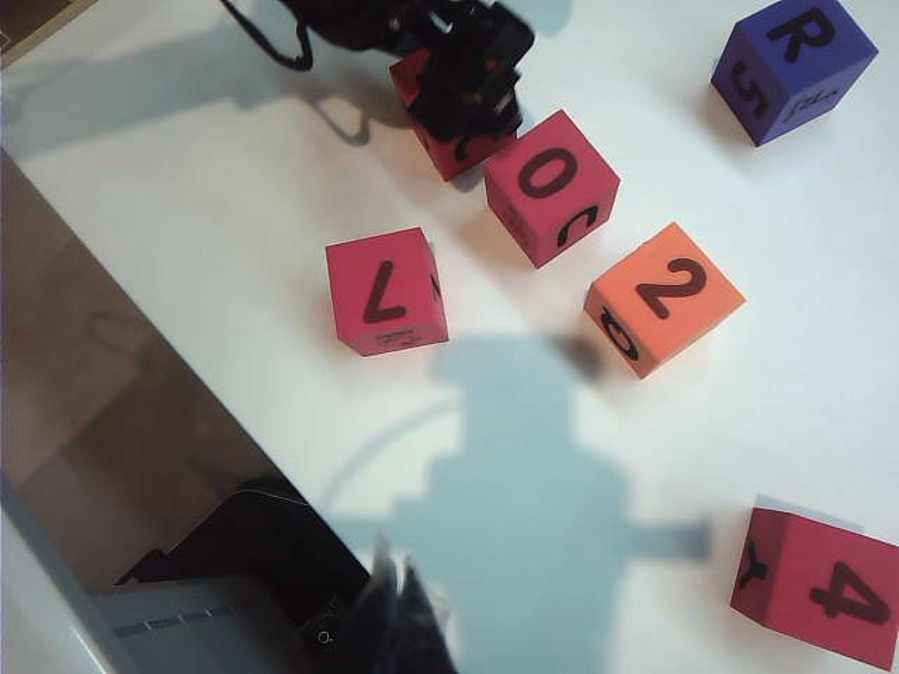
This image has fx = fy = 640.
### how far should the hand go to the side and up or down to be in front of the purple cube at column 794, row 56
right by 17.2 centimeters, then up by 3.3 centimeters

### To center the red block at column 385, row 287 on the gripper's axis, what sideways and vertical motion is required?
left by 3.2 centimeters, then down by 6.5 centimeters

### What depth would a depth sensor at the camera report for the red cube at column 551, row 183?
around 32.2 centimeters

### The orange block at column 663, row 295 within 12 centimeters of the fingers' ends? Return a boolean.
false

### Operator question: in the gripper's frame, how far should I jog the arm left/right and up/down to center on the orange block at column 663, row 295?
right by 10.2 centimeters, then down by 6.1 centimeters

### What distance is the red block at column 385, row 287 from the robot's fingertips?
around 23.3 centimeters

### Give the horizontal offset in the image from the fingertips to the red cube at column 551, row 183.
right by 5.1 centimeters

